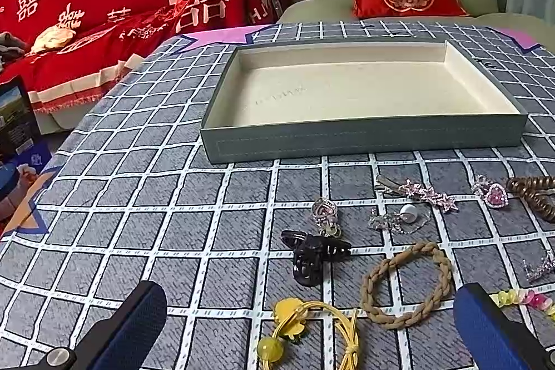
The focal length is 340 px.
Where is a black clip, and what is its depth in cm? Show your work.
Position in the image: (311, 247)
Edges: (308, 286), (317, 235)
Apparent span = √((317 - 308)² + (286 - 235)²) = 52 px
Actual span ≈ 3.0 cm
Distance = focal length × actual span / apparent span = 340 × 3.0 / 52 = 19.6 cm
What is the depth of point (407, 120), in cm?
26.0
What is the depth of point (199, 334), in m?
0.171
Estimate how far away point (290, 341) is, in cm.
16.8
